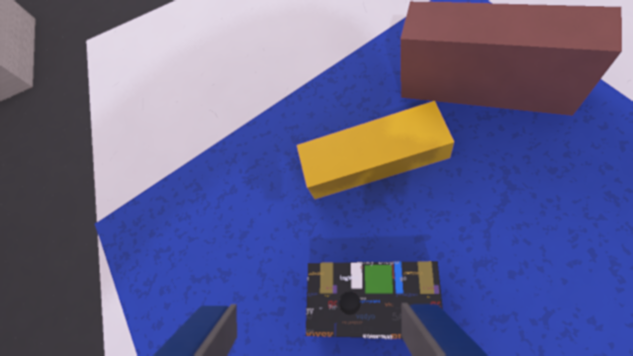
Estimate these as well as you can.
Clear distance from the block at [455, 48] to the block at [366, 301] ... 0.14 m
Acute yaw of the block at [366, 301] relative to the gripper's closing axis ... 2 deg
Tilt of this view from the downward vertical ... 26 deg
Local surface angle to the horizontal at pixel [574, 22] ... 0 deg
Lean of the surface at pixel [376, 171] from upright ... 1 deg
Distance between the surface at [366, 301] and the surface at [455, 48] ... 0.18 m
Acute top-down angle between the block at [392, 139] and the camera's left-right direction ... 13 deg
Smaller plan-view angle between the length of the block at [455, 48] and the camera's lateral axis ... 16 deg
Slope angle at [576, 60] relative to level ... 90 deg
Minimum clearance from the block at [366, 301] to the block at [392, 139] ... 0.06 m
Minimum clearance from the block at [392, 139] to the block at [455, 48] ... 0.02 m
